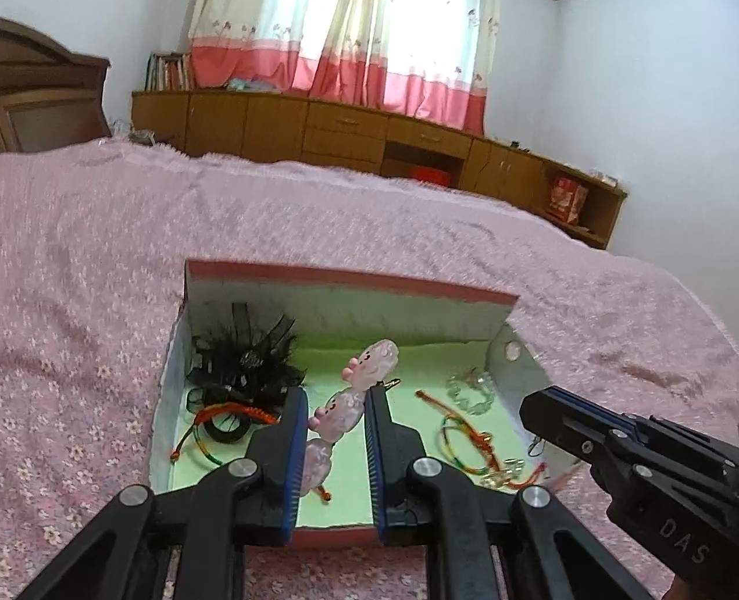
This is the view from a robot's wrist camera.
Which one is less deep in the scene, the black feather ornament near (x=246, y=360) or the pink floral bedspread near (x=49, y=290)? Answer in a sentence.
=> In the comparison between the black feather ornament near (x=246, y=360) and the pink floral bedspread near (x=49, y=290), the closer to the camera is the black feather ornament.
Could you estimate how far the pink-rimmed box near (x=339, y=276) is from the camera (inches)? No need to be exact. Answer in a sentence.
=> Along the camera's viewing axis, the pink-rimmed box near (x=339, y=276) is 10 inches out.
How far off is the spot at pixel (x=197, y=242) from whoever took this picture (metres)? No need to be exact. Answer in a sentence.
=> The estimated depth of the spot at pixel (x=197, y=242) from the camera is 0.42 metres.
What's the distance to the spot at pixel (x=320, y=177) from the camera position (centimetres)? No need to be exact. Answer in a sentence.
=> From the viewpoint of this photo, the spot at pixel (x=320, y=177) is 108 centimetres away.
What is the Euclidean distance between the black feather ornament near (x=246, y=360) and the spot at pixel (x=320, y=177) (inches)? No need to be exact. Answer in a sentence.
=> The actual distance between the black feather ornament near (x=246, y=360) and the spot at pixel (x=320, y=177) is close to 38 inches.
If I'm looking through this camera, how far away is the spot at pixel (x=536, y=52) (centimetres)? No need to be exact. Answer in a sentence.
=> The z-distance from the camera to the spot at pixel (x=536, y=52) is 229 centimetres.
